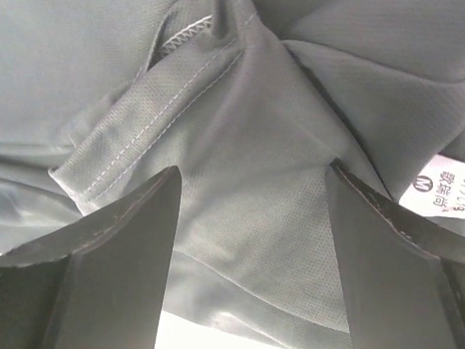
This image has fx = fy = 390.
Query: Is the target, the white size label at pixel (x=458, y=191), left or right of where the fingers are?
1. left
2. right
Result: 2.
